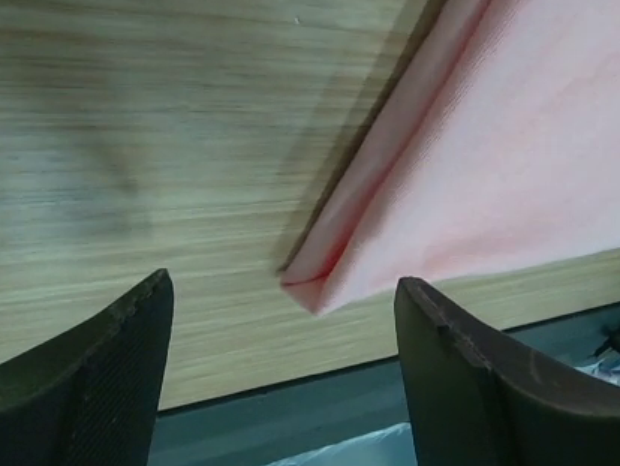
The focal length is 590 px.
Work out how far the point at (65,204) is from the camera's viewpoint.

13.6 cm

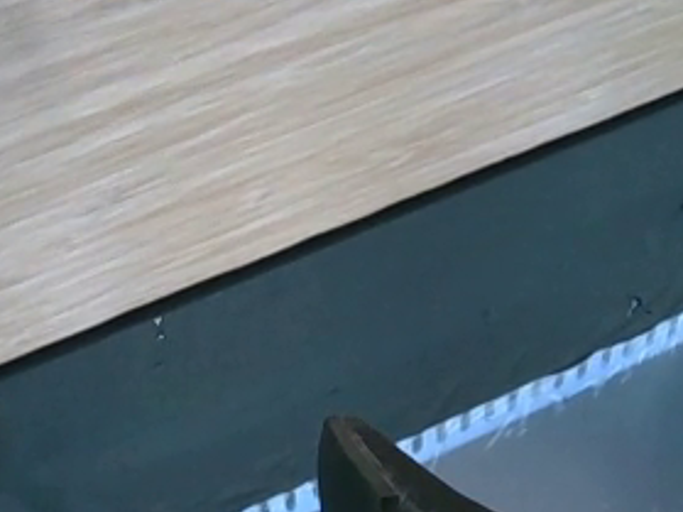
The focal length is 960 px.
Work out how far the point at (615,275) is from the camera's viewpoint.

38.1 cm

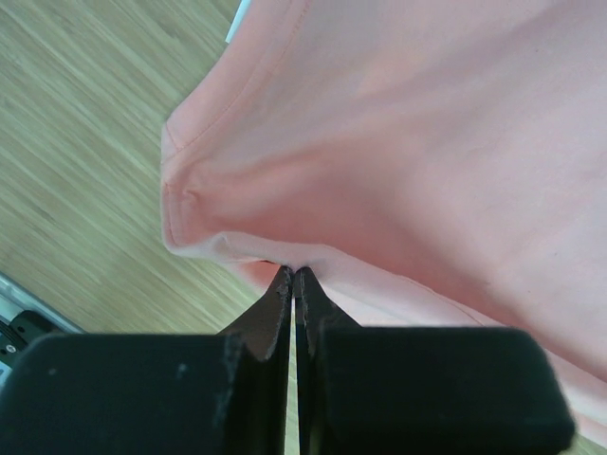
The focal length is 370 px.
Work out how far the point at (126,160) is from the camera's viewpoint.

23.9 cm

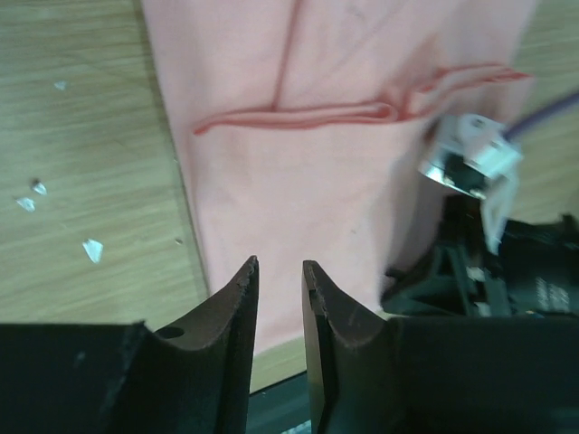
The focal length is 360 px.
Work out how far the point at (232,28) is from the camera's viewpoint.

16.0 cm

